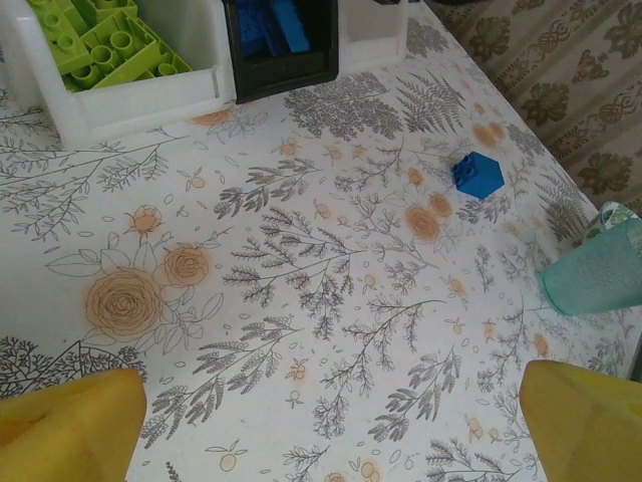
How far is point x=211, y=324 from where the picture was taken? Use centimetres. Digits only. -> 23.6
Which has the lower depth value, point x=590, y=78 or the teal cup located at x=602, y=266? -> teal cup located at x=602, y=266
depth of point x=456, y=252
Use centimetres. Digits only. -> 37.5
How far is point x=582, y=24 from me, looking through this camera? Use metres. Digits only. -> 0.542
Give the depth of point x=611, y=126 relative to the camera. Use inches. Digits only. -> 22.1
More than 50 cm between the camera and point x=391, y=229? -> No.
